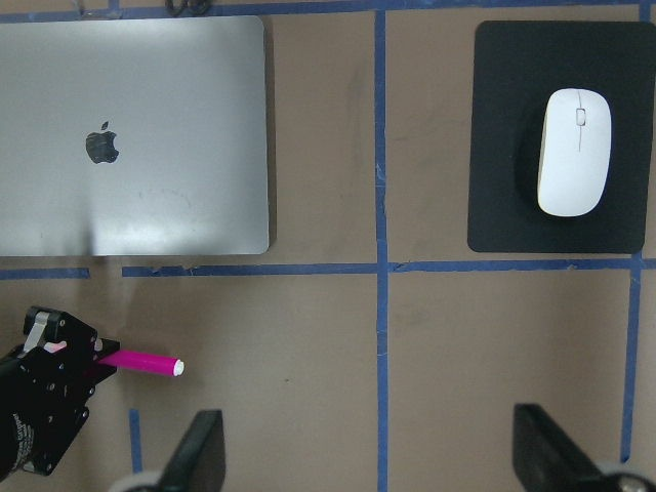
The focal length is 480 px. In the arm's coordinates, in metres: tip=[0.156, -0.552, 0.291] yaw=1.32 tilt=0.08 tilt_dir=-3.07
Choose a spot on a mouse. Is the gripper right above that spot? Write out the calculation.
Mouse: at (575, 153)
Spot straight below the gripper: (351, 296)
Error right in the image ≈ 0.193 m
Error up in the image ≈ 0.125 m
Image right, in the arm's axes = (cos(yaw), sin(yaw)) = (cos(1.32), sin(1.32)) = (0.248, 0.969)
Image up, in the arm's axes = (-sin(yaw), cos(yaw)) = (-0.969, 0.248)
Move = error right * image right + error up * image up = 0.193 * (0.248, 0.969) + 0.125 * (-0.969, 0.248) = (-0.073, 0.218) m
Goal = tip + move = (0.156, -0.552) + (-0.073, 0.218) = (0.083, -0.334) m
Distance to move = sqrt((-0.073)^2 + 0.218^2) = 0.230 m
Lined up (within 0.02 m)? 0.230 >= 0.02, so no
